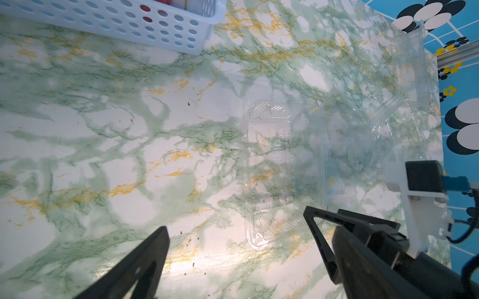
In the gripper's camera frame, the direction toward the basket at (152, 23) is up.
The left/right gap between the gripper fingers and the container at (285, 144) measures 6.6 cm right.
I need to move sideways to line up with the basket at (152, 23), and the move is 10.1 cm left.
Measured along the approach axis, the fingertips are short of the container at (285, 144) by 19.7 cm.
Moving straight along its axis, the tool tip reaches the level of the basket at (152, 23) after 14.7 cm.
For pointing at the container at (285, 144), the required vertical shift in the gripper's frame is down.
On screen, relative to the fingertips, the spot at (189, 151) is higher.
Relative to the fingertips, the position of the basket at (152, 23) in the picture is higher.
